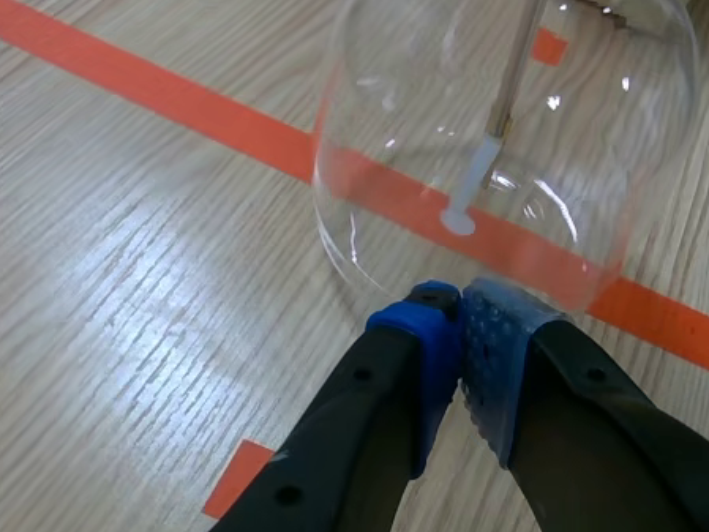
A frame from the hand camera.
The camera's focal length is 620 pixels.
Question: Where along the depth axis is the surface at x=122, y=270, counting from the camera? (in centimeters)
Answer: The camera is 19 cm from the surface at x=122, y=270.

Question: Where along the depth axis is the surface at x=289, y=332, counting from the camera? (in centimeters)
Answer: The camera is 18 cm from the surface at x=289, y=332.

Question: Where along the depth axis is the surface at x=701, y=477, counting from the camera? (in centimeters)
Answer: The camera is 7 cm from the surface at x=701, y=477.

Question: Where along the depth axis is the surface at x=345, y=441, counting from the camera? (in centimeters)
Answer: The camera is 8 cm from the surface at x=345, y=441.

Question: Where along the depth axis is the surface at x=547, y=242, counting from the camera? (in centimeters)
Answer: The camera is 20 cm from the surface at x=547, y=242.

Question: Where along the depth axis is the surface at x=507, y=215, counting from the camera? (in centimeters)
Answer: The camera is 21 cm from the surface at x=507, y=215.

